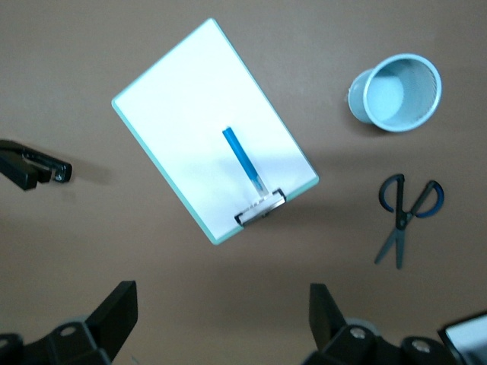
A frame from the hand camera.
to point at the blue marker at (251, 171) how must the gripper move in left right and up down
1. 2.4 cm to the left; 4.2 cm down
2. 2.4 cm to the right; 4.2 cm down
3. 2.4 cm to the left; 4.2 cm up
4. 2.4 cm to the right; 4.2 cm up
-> 4
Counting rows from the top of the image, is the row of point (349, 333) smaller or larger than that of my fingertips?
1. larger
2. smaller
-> 1
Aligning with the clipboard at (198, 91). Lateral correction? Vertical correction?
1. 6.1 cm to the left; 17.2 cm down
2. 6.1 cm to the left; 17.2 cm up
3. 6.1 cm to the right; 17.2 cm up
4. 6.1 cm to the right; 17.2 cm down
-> 2
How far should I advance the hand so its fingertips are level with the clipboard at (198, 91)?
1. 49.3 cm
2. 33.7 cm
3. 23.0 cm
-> 2
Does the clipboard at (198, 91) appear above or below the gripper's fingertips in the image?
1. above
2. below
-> 1
